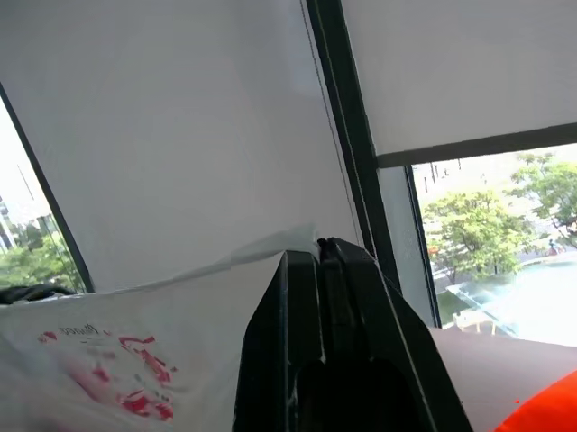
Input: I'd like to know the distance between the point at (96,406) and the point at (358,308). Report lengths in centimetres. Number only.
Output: 20.0
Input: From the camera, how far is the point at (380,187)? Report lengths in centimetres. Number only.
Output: 87.4
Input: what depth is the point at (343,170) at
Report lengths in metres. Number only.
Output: 0.798
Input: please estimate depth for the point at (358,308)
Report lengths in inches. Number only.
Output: 2.7
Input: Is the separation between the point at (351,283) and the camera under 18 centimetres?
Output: Yes.
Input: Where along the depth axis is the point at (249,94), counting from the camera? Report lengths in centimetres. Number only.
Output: 79.4
